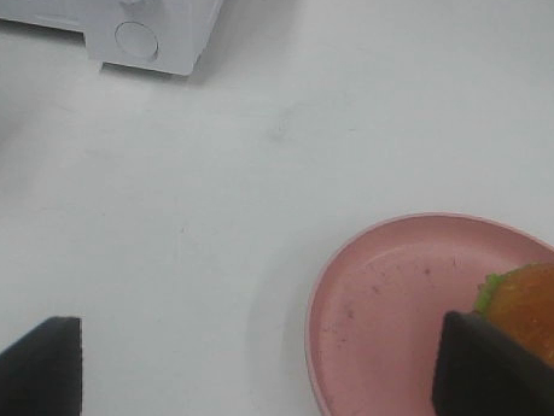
**For this image, is the camera closer to the point at [101, 1] or not, when compared with the point at [421, 58]?**
Yes

**distance camera the point at [366, 54]
Answer in m.**
Its depth is about 0.582 m.

**the point at [220, 341] further from lens than the point at [398, 58]**
No

**Does the gap between the lens and the point at [231, 220] exceed 0.3 m?**
Yes

**Along the viewing direction, how far away is the point at [199, 280] in m?**
0.409 m from the camera.

**How distant is the point at [398, 58] from the point at [366, 54] in m?**
Looks like 0.031 m.

**Give the 3D distance separating the point at [220, 341] and the point at [231, 220]. Answer in m.**
Around 0.097 m.

**how far away is the point at [101, 1] from the point at [199, 280]
Answer in m.**
They're about 0.230 m apart.

